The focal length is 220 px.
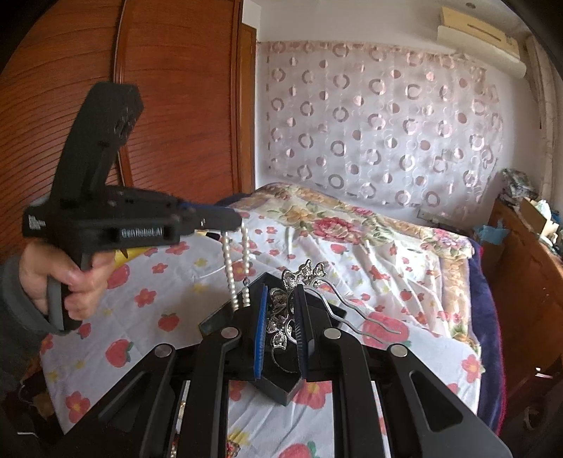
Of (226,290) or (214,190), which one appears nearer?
(226,290)

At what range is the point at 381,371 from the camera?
6.1cm

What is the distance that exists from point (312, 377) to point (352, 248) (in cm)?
90.4

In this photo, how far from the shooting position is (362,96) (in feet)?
4.789

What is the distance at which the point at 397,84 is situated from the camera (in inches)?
49.33

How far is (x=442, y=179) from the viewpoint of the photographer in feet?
4.681

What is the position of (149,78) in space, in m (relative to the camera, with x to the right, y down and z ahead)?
(-0.542, -0.658, 0.588)

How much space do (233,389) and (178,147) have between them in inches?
39.51

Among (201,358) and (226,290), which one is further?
(226,290)

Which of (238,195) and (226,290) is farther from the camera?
(238,195)

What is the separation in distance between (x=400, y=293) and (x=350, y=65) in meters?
1.820

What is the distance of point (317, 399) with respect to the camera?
0.646ft

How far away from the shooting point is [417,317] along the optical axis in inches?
21.77

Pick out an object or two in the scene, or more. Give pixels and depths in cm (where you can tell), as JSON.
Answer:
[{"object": "silver ornate hairpin", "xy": [280, 317], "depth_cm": 12.2}, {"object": "black box", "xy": [283, 393], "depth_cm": 16.1}, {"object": "wooden wardrobe", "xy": [176, 106], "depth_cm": 77.4}, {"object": "pearl necklace", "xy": [230, 273]}]

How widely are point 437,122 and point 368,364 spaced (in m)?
1.973

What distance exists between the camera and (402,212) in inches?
69.93

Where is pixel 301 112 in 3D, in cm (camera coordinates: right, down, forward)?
(19.4, -117.3, 179.8)

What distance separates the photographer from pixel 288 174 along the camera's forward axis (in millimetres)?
2187
